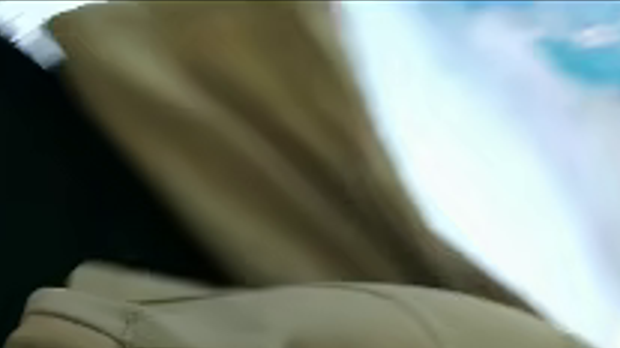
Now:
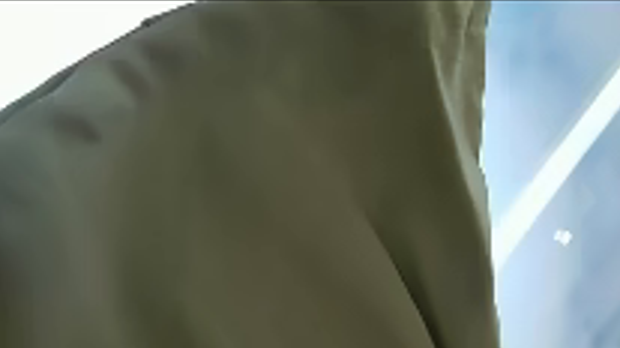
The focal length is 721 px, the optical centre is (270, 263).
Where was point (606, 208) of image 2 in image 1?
[527, 90]
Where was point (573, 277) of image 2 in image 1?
[516, 136]
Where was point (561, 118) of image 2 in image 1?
[468, 34]
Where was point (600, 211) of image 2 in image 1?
[522, 92]
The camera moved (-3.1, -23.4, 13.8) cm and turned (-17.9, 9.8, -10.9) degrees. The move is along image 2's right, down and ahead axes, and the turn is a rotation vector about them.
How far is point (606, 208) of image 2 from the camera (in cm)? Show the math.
Same point in image 1: (527, 90)
Lens distortion: small
Without the rotation = (527, 90) rotated by (17.9, -9.8, 10.9) degrees = (469, -112)
Parallax in y = -112 - 208 = -320 px
Pixels from centre = -112 - 263 = -375 px
Depth = (focal length * move down - pixels from centre * move ahead) / parallax = (721 * (-23.4) - (-375) * 13.8) / (-320) = (-16871.4 - (-5175)) / (-320) = -11696.4 / (-320) = 36.6 cm
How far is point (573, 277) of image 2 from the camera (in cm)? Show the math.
Same point in image 1: (516, 136)
Lens distortion: small
Without the rotation = (516, 136) rotated by (17.9, -9.8, 10.9) degrees = (444, -62)
Parallax in y = -62 - 277 = -339 px
Pixels from centre = -62 - 263 = -325 px
Depth = (focal length * move down - pixels from centre * move ahead) / parallax = (721 * (-23.4) - (-325) * 13.8) / (-339) = (-16871.4 - (-4485)) / (-339) = -12386.4 / (-339) = 36.5 cm
